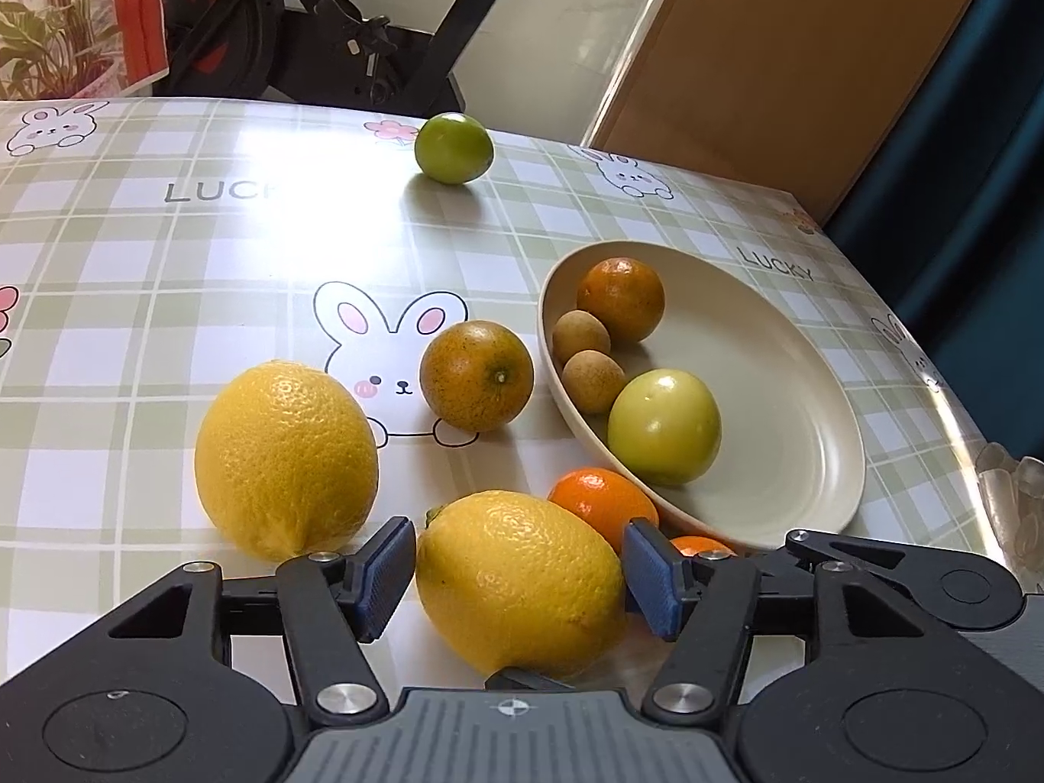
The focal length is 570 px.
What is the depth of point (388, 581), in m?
0.11
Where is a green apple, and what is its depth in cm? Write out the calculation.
Location: (664, 426)
Edge pixels: (623, 388), (710, 465)
Apparent size = √((710 - 623)² + (465 - 388)²) = 116 px
True size ≈ 4.6 cm
Distance from the camera = focal length × true size / apparent size = 570 × 4.6 / 116 = 22.6 cm
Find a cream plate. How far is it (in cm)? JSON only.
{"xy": [793, 407], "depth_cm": 30.2}
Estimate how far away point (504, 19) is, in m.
1.06
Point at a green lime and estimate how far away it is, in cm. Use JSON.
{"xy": [451, 147], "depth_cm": 31.6}
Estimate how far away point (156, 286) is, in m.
0.22
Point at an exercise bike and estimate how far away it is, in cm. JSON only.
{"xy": [374, 26], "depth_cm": 67.6}
